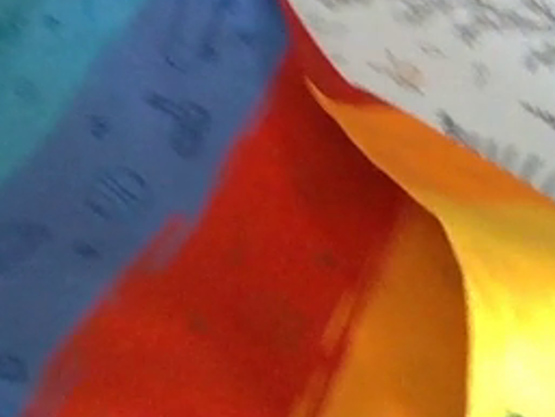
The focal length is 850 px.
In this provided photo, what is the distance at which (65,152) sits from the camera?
0.25 m

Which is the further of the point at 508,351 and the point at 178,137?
the point at 178,137

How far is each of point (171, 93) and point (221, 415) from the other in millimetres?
107

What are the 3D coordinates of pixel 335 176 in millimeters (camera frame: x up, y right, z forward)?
(10, 17, 263)

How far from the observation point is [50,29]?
27.5 cm

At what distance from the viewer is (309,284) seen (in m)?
0.24

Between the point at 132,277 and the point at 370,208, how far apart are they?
0.07 m

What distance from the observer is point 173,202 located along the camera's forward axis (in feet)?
0.82

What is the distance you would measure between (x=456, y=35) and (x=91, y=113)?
0.437 ft

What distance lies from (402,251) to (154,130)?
0.08 meters

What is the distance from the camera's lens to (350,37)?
297 mm

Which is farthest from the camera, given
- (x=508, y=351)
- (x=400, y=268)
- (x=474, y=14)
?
(x=474, y=14)

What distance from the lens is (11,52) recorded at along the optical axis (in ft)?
0.88

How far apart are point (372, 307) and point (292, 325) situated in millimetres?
23

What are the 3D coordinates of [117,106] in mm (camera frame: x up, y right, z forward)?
(32, -51, 265)

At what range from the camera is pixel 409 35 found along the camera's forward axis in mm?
300

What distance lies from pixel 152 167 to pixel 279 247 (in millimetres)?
46

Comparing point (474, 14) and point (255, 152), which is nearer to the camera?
point (255, 152)

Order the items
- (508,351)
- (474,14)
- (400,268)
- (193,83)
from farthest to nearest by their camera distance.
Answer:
1. (474,14)
2. (193,83)
3. (400,268)
4. (508,351)

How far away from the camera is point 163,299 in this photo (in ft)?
0.75

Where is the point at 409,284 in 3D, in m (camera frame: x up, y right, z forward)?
(-0.020, 0.036, 0.241)

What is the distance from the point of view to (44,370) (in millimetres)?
211
